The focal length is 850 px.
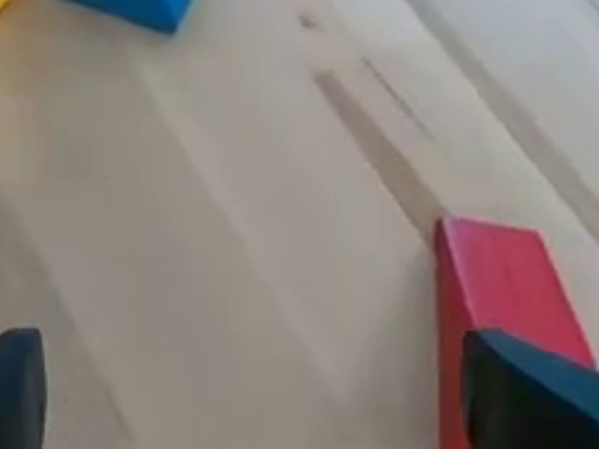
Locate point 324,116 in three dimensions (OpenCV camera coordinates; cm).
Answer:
(0.6, -2.9, 23.7)

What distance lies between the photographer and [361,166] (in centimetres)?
23.2

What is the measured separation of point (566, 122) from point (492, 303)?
78 mm

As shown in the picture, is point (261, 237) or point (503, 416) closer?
point (503, 416)

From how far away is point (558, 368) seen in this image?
0.319 ft

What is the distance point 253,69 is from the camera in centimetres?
23.9

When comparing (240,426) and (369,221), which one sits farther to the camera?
(369,221)

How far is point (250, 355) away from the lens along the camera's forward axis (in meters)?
0.199

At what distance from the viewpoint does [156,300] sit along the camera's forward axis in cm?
19.9

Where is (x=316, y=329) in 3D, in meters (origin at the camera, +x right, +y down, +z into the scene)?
(0.003, 0.025, 0.206)

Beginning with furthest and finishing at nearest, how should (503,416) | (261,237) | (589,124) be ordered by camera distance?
(589,124)
(261,237)
(503,416)

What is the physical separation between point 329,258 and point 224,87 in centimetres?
5.6

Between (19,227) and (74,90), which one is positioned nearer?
(19,227)

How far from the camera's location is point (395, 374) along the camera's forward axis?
0.206m

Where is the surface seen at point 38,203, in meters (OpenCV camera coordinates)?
(-0.063, -0.005, 0.202)

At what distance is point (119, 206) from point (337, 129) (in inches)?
2.54

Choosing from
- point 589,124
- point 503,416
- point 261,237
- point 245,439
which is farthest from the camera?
point 589,124

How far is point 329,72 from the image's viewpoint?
245 millimetres

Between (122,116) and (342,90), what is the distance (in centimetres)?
6.3

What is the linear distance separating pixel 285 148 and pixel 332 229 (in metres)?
0.026

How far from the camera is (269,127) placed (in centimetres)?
23.1

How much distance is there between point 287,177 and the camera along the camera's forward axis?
0.225 metres

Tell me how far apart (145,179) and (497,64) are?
0.114 meters
